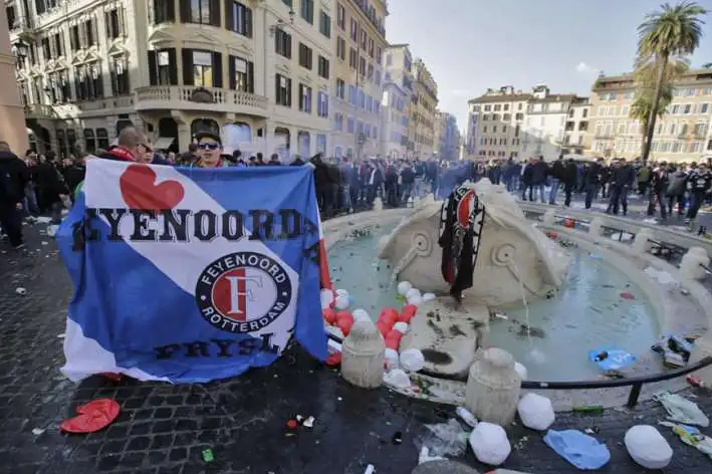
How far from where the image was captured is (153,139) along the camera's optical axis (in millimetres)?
21697

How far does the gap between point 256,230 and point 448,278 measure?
333 cm

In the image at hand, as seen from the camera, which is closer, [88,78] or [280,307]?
[280,307]

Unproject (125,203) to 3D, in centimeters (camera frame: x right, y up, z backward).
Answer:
(-212, 31, -351)

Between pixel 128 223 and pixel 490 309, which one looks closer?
pixel 128 223

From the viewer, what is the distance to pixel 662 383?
397 centimetres

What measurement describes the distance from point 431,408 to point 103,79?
1137 inches

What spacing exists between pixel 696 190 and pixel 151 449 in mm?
16929

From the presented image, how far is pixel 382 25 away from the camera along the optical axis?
1810 inches

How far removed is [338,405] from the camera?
11.5 feet

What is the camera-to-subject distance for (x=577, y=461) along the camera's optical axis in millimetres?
2888

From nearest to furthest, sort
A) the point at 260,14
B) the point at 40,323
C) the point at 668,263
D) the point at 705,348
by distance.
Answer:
the point at 705,348 → the point at 40,323 → the point at 668,263 → the point at 260,14

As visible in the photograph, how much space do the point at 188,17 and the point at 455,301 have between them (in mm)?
21770

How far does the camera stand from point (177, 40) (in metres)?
20.5

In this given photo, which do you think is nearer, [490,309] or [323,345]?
[323,345]

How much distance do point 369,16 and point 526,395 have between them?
146 feet

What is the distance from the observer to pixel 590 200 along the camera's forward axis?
16377 millimetres

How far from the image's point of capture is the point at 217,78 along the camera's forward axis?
21.3 m

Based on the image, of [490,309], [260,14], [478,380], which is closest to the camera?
[478,380]

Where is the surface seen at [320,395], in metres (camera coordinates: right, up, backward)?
(-0.33, -1.51, -3.62)

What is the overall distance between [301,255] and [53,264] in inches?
243

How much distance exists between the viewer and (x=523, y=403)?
334 cm

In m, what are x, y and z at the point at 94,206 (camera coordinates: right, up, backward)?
(-2.35, 0.27, -3.44)
